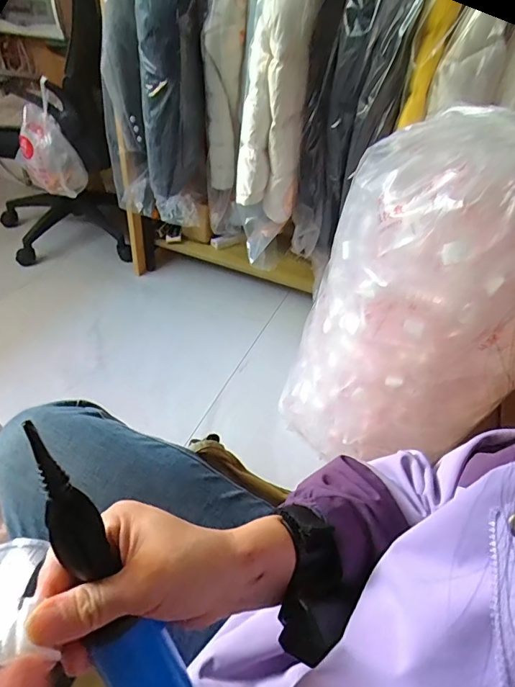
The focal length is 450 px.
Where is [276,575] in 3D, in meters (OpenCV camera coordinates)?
(0.012, 0.149, 0.286)

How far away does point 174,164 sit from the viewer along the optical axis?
1242mm

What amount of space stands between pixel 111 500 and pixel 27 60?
6.700 feet

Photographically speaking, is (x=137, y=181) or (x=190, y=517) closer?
(x=190, y=517)

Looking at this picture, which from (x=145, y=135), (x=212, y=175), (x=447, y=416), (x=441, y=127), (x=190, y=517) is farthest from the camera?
(x=212, y=175)

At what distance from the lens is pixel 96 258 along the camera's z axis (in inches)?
68.45

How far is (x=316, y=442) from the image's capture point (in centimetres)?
111.5

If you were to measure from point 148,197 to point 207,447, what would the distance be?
3.508 feet

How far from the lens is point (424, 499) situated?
361 mm

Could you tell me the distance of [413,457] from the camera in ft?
1.302

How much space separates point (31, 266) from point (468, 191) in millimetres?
1600

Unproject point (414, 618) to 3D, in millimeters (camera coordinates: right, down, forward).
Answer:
(88, 154, 250)

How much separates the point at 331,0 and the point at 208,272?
0.957 meters

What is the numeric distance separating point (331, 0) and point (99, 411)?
90.4 centimetres

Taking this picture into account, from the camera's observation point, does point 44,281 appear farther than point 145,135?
Yes

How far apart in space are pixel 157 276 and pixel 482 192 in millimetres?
1293

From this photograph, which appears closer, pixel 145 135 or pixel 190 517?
pixel 190 517

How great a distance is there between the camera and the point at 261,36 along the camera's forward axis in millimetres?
922

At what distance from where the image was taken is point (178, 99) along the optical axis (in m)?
1.125

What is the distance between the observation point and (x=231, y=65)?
1.060m

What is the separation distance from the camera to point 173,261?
5.561 ft

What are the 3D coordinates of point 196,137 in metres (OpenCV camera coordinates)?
(-0.166, -0.562, 1.220)

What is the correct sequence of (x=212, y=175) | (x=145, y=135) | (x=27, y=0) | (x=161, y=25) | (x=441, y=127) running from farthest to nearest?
(x=27, y=0)
(x=212, y=175)
(x=145, y=135)
(x=161, y=25)
(x=441, y=127)
